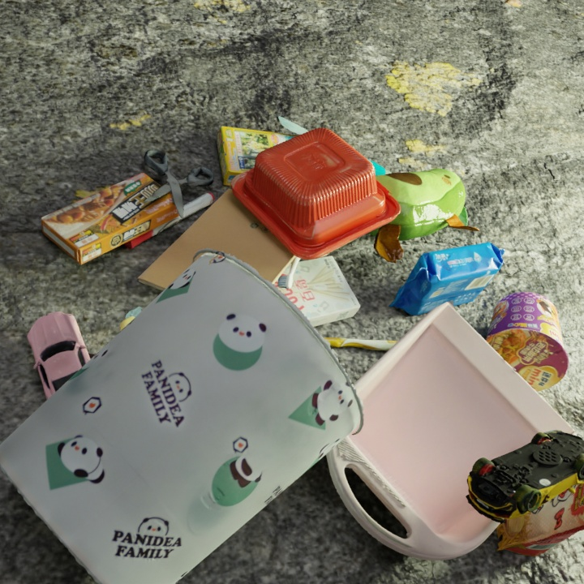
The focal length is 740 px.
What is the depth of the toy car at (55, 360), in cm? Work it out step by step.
Edge pixels: (40, 317), (64, 383)
Real span across the view ≈ 7.3 cm
Span in the image = √((64 − 40)² + (383 − 317)²) = 70 px
Distance from the camera = focal length × real span / span in the image = 740 × 7.3 / 70 = 77.2 cm
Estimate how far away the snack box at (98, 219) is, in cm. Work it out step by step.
Edge pixels: (60, 247), (170, 196)
Real span across the view ≈ 14.7 cm
Span in the image = √((170 − 60)² + (247 − 196)²) = 121 px
Distance from the camera = focal length × real span / span in the image = 740 × 14.7 / 121 = 89.9 cm
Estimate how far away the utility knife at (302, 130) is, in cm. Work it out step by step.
Edge pixels: (278, 119), (387, 173)
Real span across the view ≈ 18.0 cm
Span in the image = √((387 − 278)² + (173 − 119)²) = 122 px
Distance from the camera = focal length × real span / span in the image = 740 × 18.0 / 122 = 109.2 cm
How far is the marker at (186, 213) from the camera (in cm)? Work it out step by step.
Edge pixels: (125, 245), (215, 195)
Real span across the view ≈ 13.1 cm
Span in the image = √((215 − 125)² + (245 − 195)²) = 103 px
Distance from the camera = focal length × real span / span in the image = 740 × 13.1 / 103 = 94.1 cm
